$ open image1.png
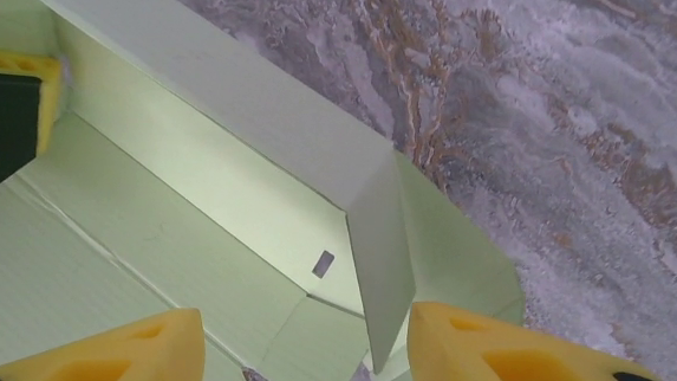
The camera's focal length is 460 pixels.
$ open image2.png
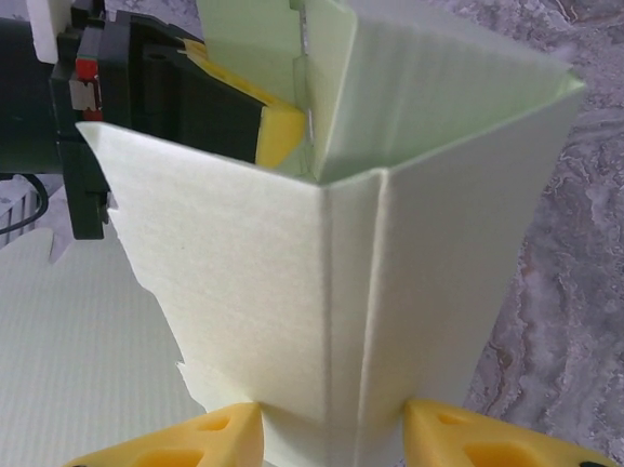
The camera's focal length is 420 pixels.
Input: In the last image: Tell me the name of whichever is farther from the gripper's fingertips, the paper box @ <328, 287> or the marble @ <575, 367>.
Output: The marble
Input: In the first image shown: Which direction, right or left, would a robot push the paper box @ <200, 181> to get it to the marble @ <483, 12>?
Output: Right
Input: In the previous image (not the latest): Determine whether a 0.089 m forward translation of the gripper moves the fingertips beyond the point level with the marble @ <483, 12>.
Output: Nope
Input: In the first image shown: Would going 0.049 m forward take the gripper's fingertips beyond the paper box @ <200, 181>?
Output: Nope
